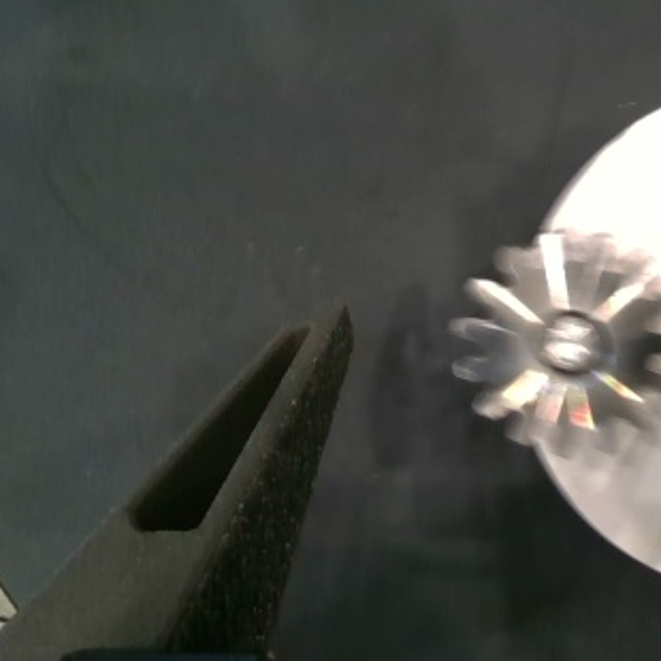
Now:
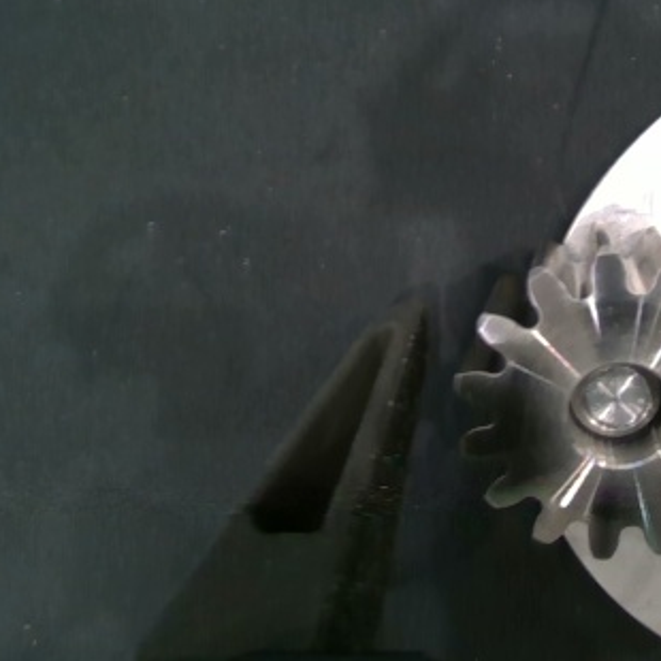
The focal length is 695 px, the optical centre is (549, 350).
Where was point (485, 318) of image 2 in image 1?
[474, 282]
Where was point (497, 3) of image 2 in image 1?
[491, 83]
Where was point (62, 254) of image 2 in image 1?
[188, 270]
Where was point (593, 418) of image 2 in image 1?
[558, 357]
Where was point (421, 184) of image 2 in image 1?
[440, 210]
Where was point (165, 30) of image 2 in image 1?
[265, 112]
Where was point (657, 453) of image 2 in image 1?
[601, 378]
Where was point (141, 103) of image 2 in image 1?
[247, 161]
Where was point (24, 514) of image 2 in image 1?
[148, 470]
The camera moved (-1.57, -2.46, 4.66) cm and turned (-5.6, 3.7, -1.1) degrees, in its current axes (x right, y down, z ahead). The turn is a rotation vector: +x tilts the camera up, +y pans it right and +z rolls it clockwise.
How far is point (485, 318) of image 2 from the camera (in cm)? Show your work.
Same point in image 1: (474, 282)
Lens distortion: small
Without the rotation = (474, 282) rotated by (5.6, -3.7, 1.1) degrees = (429, 210)
Disparity in y = 210 - 318 = -108 px
Pixels from centre = 210 - 350 = -140 px
Depth = (focal length * move down - pixels from centre * move ahead) / disparity = (695 * (-2.46) - (-140) * 4.66) / (-108) = (-1709.7 - (-652.4)) / (-108) = -1057.3 / (-108) = 9.8 cm
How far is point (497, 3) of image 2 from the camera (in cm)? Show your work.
Same point in image 1: (491, 83)
Lens distortion: small
Without the rotation = (491, 83) rotated by (5.6, -3.7, 1.1) degrees = (448, -2)
Disparity in x = 448 - 497 = -49 px
Pixels from centre = 448 - 549 = -101 px
Depth = (focal length * move right - pixels from centre * move ahead) / disparity = (695 * (-1.57) - (-101) * 4.66) / (-49) = (-1091.15 - (-470.66)) / (-49) = -620.49 / (-49) = 12.7 cm
